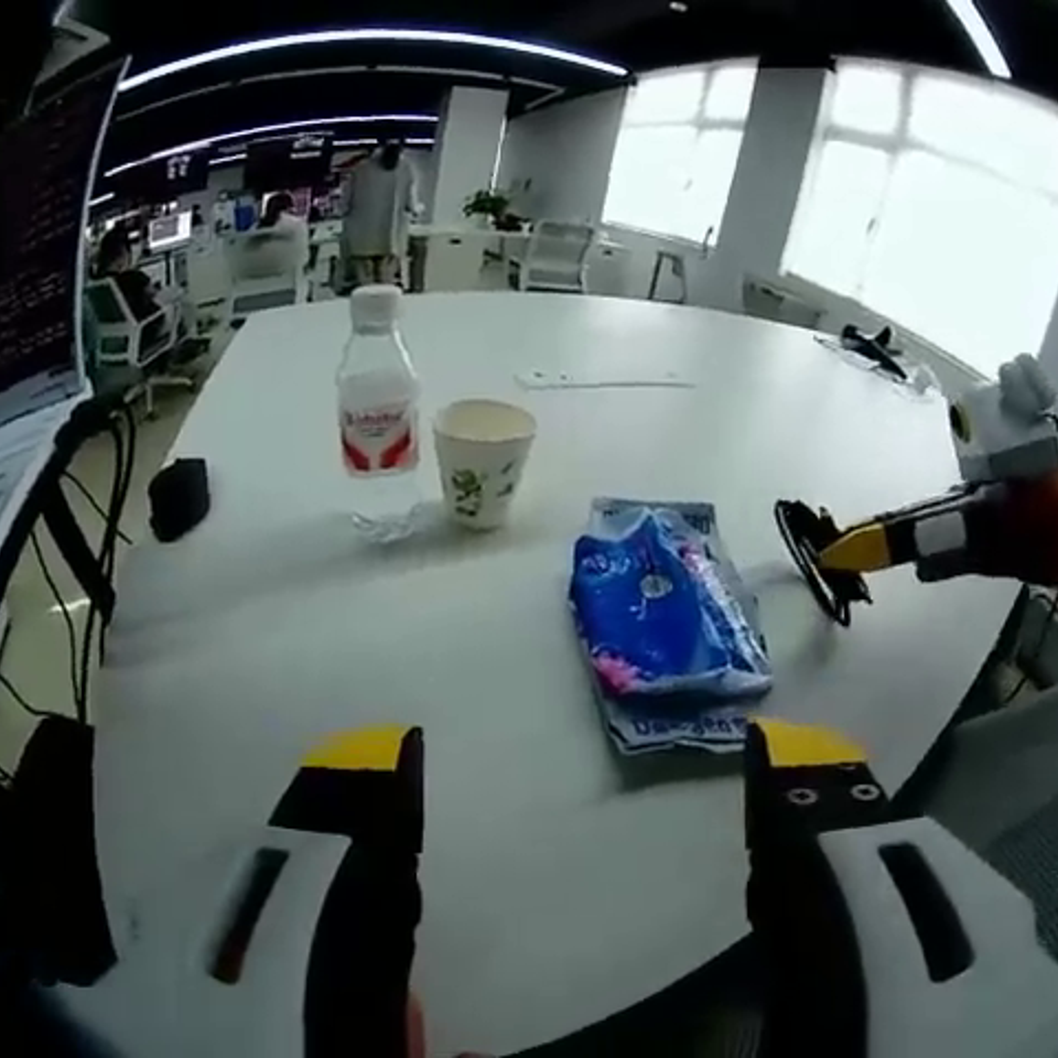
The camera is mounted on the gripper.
The breadth of the paper cup is about 2 inches.
Of the bottle and the paper cup, the shallower in depth is the bottle.
Measured along its longest side, the paper cup is about 4 inches.
